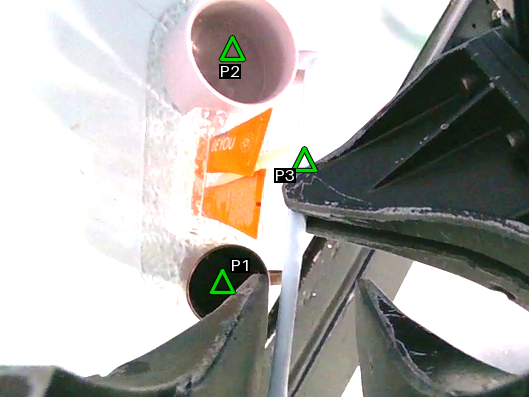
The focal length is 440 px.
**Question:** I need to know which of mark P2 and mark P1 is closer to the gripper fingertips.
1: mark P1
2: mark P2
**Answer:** 1

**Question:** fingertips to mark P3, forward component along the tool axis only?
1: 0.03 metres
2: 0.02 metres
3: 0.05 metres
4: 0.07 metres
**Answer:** 3

